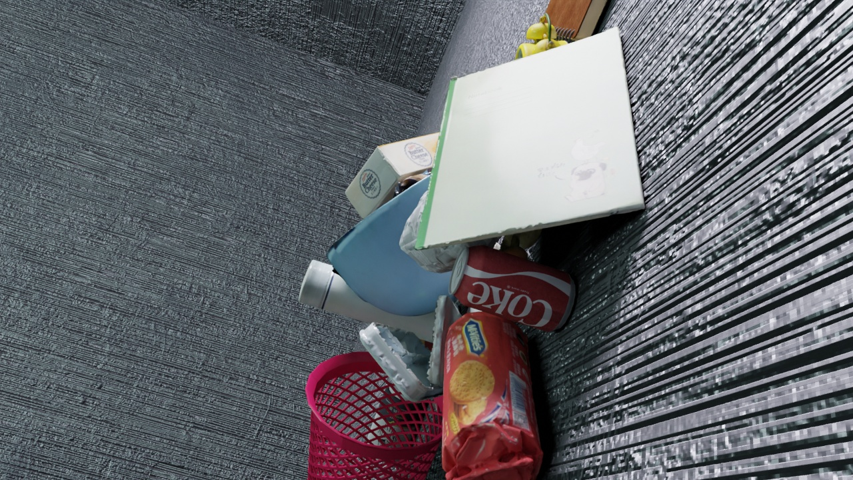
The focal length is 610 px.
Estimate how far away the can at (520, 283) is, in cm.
51.6
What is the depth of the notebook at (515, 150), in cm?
54.8
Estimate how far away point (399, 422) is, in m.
0.91
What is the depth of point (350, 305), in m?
0.86
